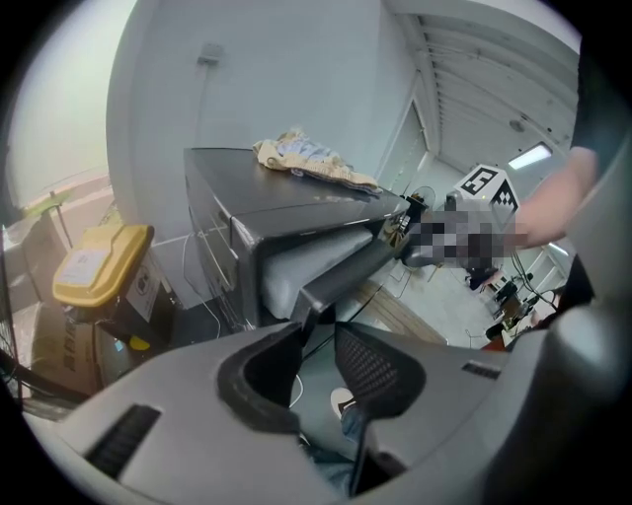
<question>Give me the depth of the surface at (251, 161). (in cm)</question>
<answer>27.5cm</answer>
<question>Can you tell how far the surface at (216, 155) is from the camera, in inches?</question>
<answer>10.5in</answer>
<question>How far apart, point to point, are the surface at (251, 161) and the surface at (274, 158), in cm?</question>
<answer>8.6cm</answer>
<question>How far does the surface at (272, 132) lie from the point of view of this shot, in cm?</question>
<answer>64.3cm</answer>
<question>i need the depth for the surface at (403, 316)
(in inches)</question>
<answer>59.6in</answer>
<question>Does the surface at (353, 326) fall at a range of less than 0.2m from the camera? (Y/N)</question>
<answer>Y</answer>
